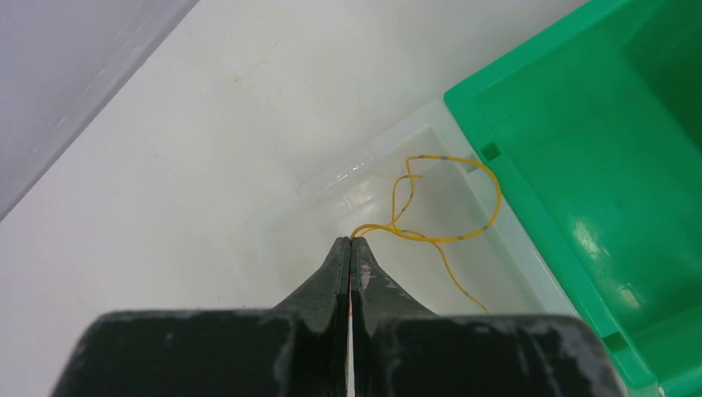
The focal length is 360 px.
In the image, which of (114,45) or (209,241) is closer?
(209,241)

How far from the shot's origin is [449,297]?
0.231 m

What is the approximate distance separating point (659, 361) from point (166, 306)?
13.01 inches

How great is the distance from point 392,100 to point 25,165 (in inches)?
14.79

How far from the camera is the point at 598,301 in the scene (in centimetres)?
14.1

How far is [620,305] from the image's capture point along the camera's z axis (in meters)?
0.202

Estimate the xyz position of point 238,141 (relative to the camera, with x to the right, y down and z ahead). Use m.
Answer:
(-0.096, -0.048, 0.292)

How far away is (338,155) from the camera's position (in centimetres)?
26.4

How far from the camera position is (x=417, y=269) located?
23.9 centimetres

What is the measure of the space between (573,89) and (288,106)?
0.646 feet

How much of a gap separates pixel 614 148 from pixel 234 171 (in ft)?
0.868

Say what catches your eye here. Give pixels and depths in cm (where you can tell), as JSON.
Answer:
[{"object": "green bin", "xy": [530, 78], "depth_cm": 17.5}, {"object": "yellow cable", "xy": [498, 199]}, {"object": "clear tray", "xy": [382, 150]}]

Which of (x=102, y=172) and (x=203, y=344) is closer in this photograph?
(x=203, y=344)

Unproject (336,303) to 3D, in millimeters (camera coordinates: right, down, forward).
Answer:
(-5, 24, 81)

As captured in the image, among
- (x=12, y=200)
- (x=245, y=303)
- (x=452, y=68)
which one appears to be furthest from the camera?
(x=12, y=200)

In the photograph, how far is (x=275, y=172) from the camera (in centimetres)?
27.9

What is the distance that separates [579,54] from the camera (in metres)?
0.175

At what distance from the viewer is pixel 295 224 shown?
0.883 ft
